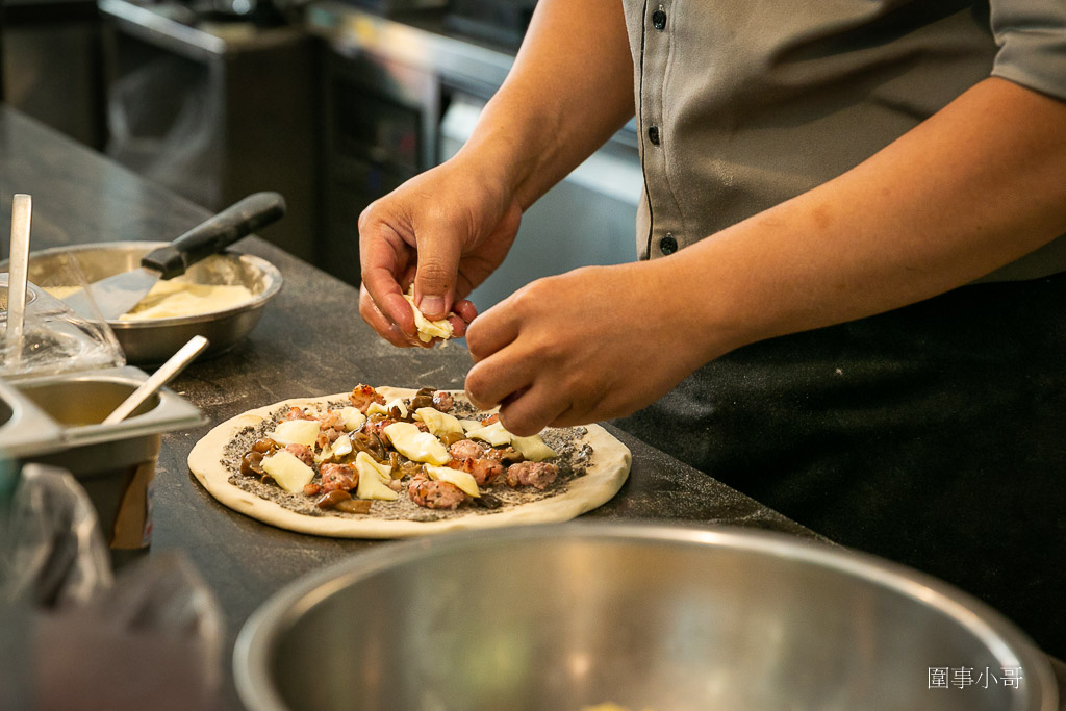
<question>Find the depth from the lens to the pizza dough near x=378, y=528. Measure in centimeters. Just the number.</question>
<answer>102.8</answer>
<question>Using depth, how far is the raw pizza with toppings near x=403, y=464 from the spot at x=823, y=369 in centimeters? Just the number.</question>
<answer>31.7</answer>
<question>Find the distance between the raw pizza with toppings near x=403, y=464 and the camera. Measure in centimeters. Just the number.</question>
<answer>112.6</answer>
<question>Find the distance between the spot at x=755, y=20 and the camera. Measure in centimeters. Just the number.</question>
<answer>114.7</answer>
